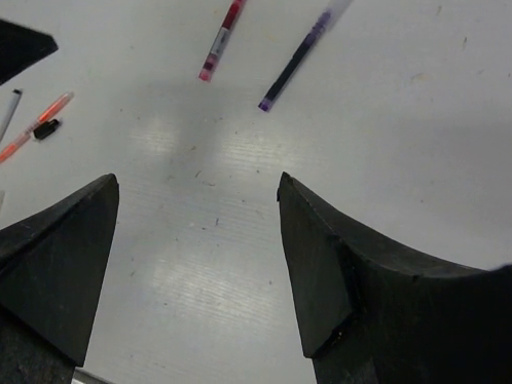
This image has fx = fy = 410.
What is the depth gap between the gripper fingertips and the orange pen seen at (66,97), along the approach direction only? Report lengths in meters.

0.272 m

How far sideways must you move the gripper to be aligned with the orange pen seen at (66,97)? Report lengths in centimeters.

left: 17.5 cm

